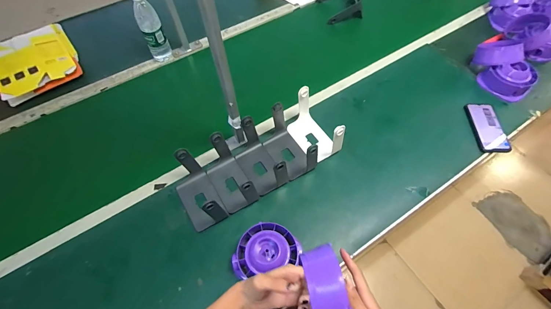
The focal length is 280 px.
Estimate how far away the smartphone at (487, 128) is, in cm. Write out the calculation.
Opposite edges: (479, 104), (497, 152)
Physical span parallel to the image plane ~ 14.4 cm
Span in pixels = sqrt((497 - 479)**2 + (152 - 104)**2) = 51 px
Depth = focal length * physical span / span in pixels = 280 * 14.4 / 51 = 79.1 cm
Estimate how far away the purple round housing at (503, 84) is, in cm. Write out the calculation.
Opposite edges: (477, 83), (537, 74)
Physical span parallel to the image plane ~ 18.2 cm
Span in pixels = sqrt((537 - 477)**2 + (83 - 74)**2) = 61 px
Depth = focal length * physical span / span in pixels = 280 * 18.2 / 61 = 83.5 cm
